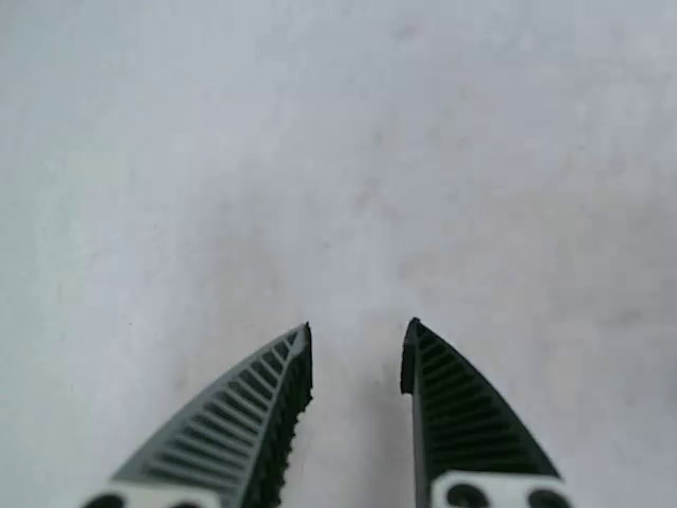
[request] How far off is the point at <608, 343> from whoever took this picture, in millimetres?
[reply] about 117 mm
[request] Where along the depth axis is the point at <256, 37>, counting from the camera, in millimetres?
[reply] about 187 mm
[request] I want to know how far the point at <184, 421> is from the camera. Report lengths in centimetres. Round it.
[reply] about 9 cm
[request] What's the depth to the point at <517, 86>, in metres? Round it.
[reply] about 0.14 m
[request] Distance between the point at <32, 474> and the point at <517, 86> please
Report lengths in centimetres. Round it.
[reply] about 22 cm
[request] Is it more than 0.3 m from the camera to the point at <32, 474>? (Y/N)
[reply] N
